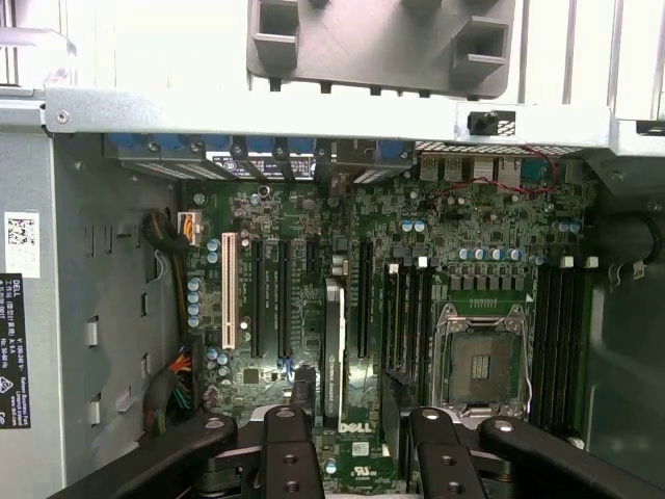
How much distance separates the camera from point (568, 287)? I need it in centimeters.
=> Approx. 32.5 cm.
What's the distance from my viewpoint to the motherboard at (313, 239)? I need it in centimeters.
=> Approx. 31.3 cm.
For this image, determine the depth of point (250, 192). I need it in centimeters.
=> Approx. 30.8 cm.
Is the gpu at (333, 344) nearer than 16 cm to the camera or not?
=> No.
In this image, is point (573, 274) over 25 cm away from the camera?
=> Yes.
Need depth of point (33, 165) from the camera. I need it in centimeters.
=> Approx. 15.8 cm.
